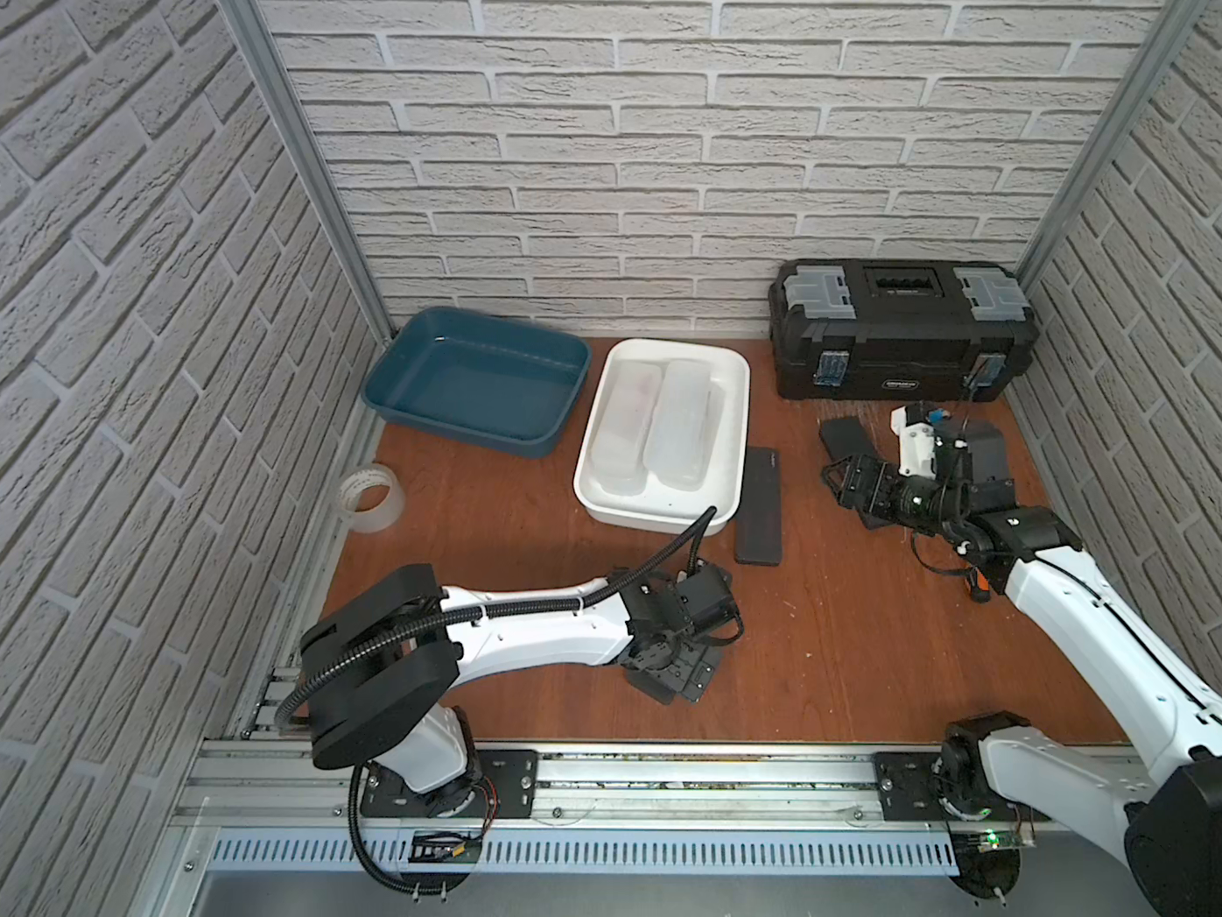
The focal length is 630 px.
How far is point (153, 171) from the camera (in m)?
0.69
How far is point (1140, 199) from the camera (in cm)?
89.8
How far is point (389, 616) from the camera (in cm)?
45.6
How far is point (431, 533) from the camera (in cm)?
96.7
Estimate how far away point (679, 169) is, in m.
1.01
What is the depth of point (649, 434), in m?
0.97
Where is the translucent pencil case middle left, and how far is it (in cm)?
(624, 422), 99.5 cm
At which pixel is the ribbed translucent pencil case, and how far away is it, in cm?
(684, 450), 97.1 cm
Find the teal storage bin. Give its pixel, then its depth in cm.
(466, 371), 119.9 cm
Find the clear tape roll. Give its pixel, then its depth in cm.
(376, 475), 99.0 cm
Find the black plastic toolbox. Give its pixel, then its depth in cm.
(843, 331), 101.3 cm
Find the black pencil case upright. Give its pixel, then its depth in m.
(759, 524), 0.968 m
